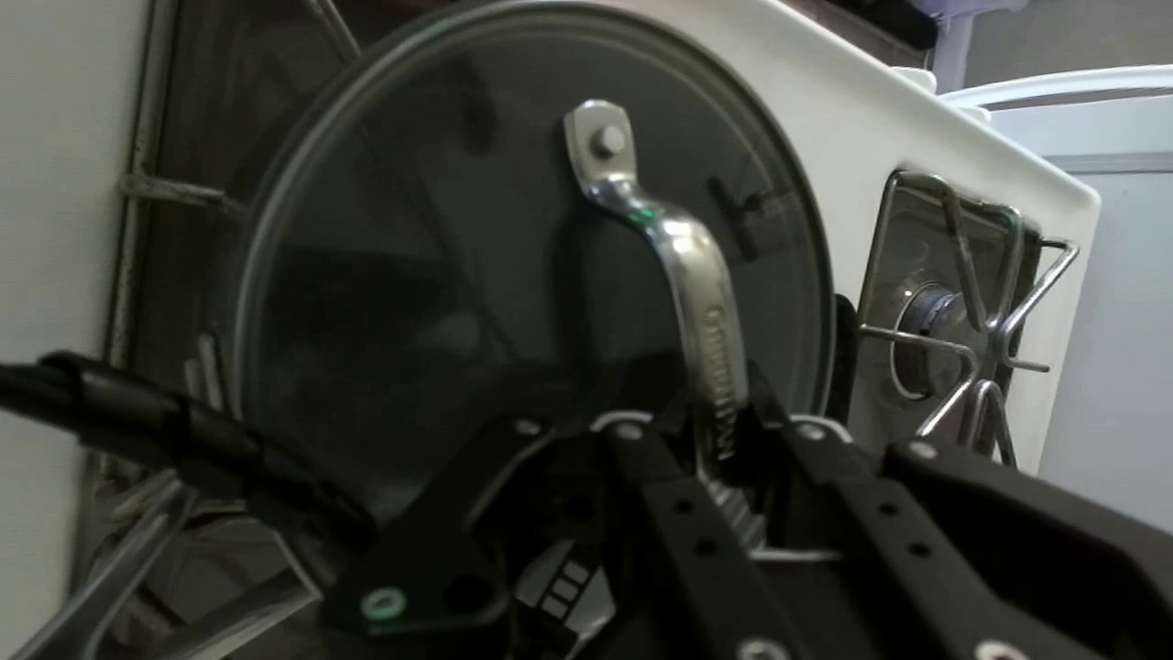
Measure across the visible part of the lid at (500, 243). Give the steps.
Physical span ≈ 15.6 cm
Endpoints: (235, 309), (798, 169)
Span in pixels = √((798 - 235)² + (309 - 169)²) = 580 px
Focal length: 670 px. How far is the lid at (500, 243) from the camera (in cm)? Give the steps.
Depth = focal length · physical span / span in pixels = 670 · 15.6 / 580 = 18.0 cm
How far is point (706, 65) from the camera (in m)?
0.18
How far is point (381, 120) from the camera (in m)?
0.15
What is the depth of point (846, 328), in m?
0.42
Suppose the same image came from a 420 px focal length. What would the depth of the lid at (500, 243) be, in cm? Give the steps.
Depth = focal length · physical span / span in pixels = 420 · 15.6 / 580 = 11.3 cm
